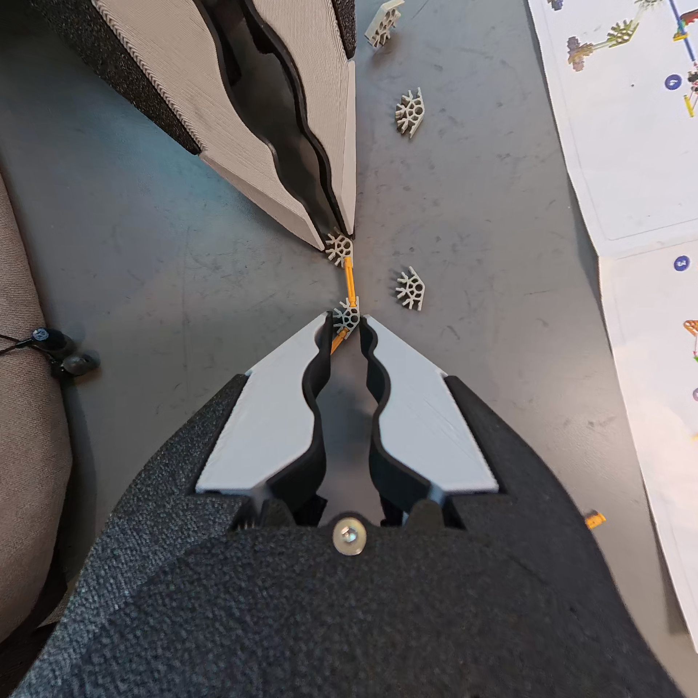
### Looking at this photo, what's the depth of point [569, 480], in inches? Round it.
6 inches

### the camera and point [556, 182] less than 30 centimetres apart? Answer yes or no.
Yes

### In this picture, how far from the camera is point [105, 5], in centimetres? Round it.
8 centimetres

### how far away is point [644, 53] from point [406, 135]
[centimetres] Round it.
11 centimetres

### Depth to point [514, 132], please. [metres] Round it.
0.14 metres

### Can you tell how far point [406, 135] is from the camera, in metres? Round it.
0.15 metres

